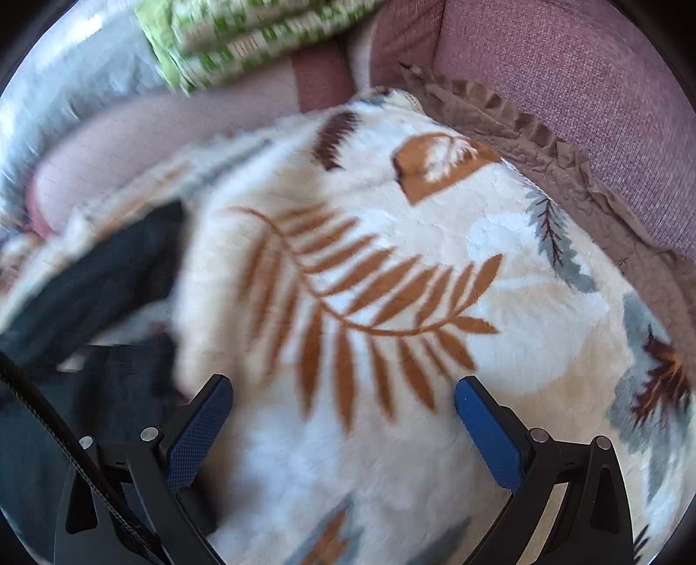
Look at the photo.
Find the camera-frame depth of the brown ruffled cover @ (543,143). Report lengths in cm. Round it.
21
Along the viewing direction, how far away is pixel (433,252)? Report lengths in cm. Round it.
15
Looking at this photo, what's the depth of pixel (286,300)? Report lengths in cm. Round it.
14
